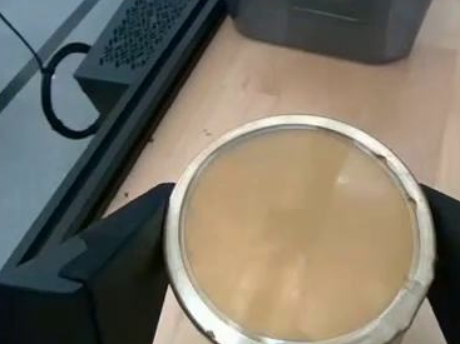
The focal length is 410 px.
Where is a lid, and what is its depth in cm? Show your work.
Location: (300, 238)
Edges: (166, 236), (433, 236)
Size in the image = 433 - 166 = 267 px
True size ≈ 5.6 cm
Distance from the camera = focal length × true size / size in the image = 410 × 5.6 / 267 = 8.6 cm
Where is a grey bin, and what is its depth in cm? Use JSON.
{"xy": [361, 26], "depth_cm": 23.4}
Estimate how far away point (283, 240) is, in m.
0.09
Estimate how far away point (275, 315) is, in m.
0.08
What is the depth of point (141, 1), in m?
0.76
